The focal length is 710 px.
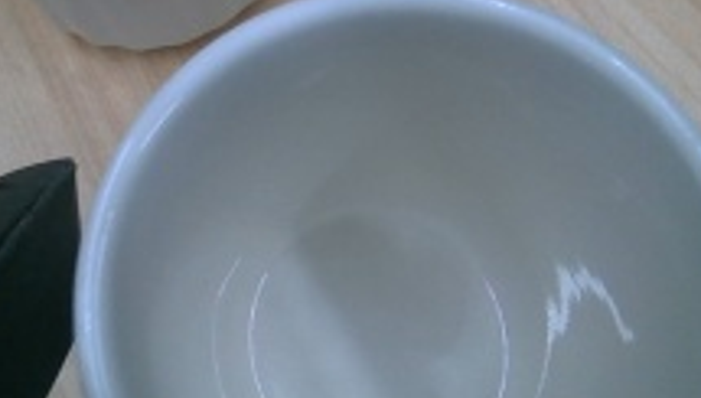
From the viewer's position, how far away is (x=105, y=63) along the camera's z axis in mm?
146

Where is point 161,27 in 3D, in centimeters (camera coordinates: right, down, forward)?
(-3.7, -3.4, 13.4)

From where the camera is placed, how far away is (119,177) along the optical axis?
0.062 m

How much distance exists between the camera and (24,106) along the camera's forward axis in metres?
0.142

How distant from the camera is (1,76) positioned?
0.473ft

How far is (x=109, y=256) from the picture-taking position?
6.1 cm

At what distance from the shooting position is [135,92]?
14.4 centimetres

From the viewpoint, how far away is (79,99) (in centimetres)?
14.3

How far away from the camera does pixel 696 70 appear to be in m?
0.149

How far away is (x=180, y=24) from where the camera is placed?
5.33 inches
